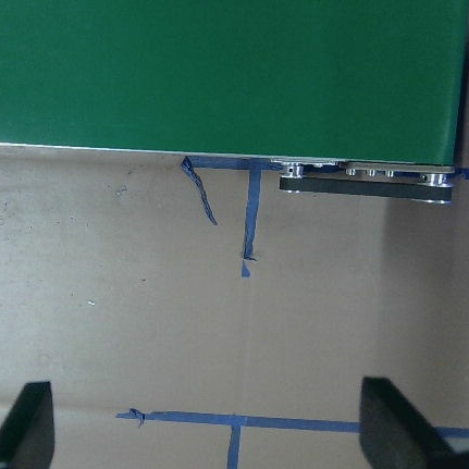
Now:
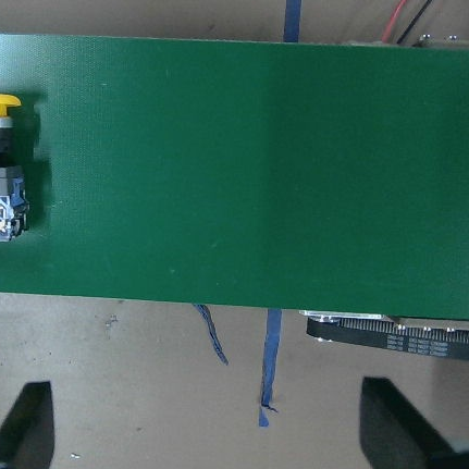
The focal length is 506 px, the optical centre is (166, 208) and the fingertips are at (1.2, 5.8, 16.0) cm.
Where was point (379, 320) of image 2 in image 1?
[334, 168]
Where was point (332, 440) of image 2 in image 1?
[301, 286]
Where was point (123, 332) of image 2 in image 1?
[131, 199]
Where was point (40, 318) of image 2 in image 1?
[63, 188]
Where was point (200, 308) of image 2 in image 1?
[194, 177]
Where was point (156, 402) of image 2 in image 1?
[157, 257]
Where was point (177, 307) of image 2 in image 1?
[176, 177]
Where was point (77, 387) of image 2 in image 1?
[94, 246]
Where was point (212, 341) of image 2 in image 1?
[204, 205]
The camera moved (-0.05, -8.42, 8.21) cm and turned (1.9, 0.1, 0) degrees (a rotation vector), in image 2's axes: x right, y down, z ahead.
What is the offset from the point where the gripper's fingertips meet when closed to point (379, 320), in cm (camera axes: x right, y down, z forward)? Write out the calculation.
Match in image 1: (334, 168)
Lens distortion: small
Without the rotation = (334, 168) rotated by (-1.9, -0.1, 0) degrees = (333, 185)
Disparity in y = 185 - 320 = -135 px
Pixels from centre = 185 - 208 = -23 px
Depth = (focal length * move down - pixels from centre * move ahead) / disparity = (506 * (-8.42) - (-23) * 8.21) / (-135) = (-4260.52 - (-188.83)) / (-135) = -4071.69 / (-135) = 30.2 cm
Right of the camera = (x - centre x) * depth / focal length = (379 - 166) * 30.2 / 506 = 12.7 cm
Down from the camera = (y - centre y) * depth / focal length = (320 - 208) * 30.2 / 506 = 6.7 cm
From the fingertips = (right, down, depth) - fingertips = (12.7, 6.7, 30.2) - (1.2, 5.8, 16.0) = (11.5, 0.9, 14.2) cm
Between the fingers? no
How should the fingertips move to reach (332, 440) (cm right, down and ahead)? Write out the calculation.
Match in image 1: (301, 286)
Lens distortion: small
Without the rotation = (301, 286) rotated by (-1.9, -0.1, 0) degrees = (301, 303)
Disparity in y = 303 - 440 = -137 px
Pixels from centre = 303 - 208 = 95 px
Depth = (focal length * move down - pixels from centre * move ahead) / disparity = (506 * (-8.42) - 95 * 8.21) / (-137) = (-4260.52 - 779.95) / (-137) = -5040.47 / (-137) = 36.8 cm
Right of the camera = (x - centre x) * depth / focal length = (332 - 166) * 36.8 / 506 = 12.1 cm
Down from the camera = (y - centre y) * depth / focal length = (440 - 208) * 36.8 / 506 = 16.9 cm
From the fingertips = (right, down, depth) - fingertips = (12.1, 16.9, 36.8) - (1.2, 5.8, 16.0) = (10.9, 11.1, 20.8) cm
Between the fingers? no
